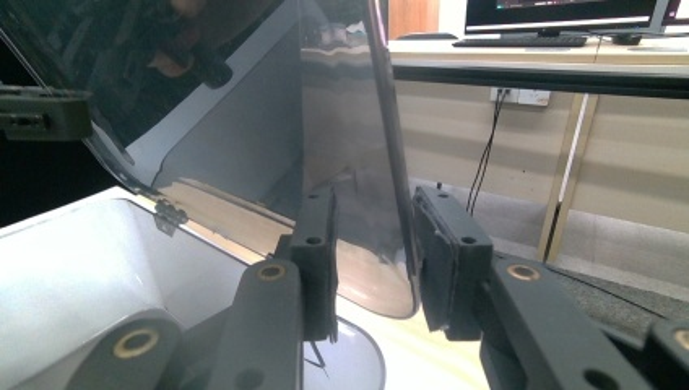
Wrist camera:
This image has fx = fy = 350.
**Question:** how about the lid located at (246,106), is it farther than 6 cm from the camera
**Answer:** yes

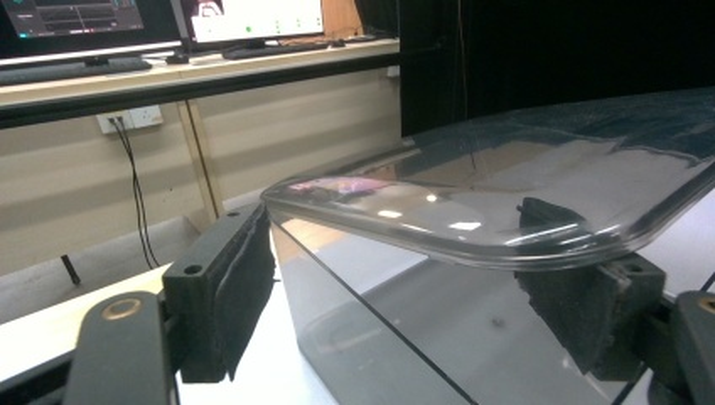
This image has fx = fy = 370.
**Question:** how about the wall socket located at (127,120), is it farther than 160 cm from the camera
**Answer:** no

